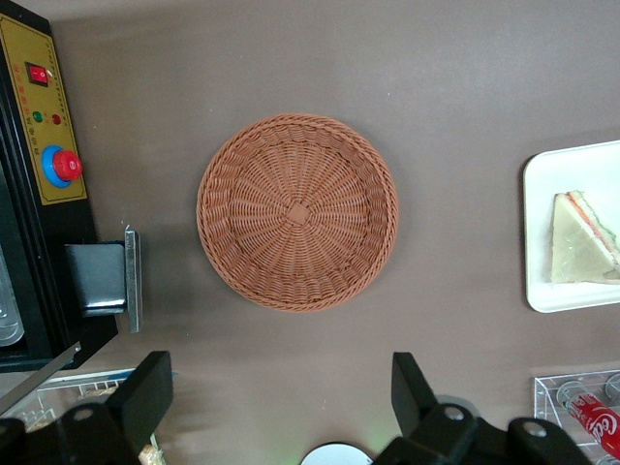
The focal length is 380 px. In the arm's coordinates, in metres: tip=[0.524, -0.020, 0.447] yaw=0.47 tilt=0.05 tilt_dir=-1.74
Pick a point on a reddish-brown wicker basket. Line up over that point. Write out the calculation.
Reddish-brown wicker basket: pixel (297, 202)
Where the gripper would land: (312, 213)
Gap right in the image ≈ -0.022 m
Gap up in the image ≈ 0.017 m
Image right, in the arm's axes = (cos(yaw), sin(yaw)) = (cos(0.47), sin(0.47)) = (0.892, 0.453)
Image up, in the arm's axes = (-sin(yaw), cos(yaw)) = (-0.453, 0.892)
Move = gap right × image right + gap up × image up = -0.022 × (0.892, 0.453) + 0.017 × (-0.453, 0.892) = (-0.027, 0.005) m
New position = tip + move = (0.524, -0.020) + (-0.027, 0.005) = (0.497, -0.015) m
Length of the move = √((-0.027)² + 0.005²) = 0.027 m
Lined up before the move (within 0.02 m)? 0.027 ≥ 0.02, so no
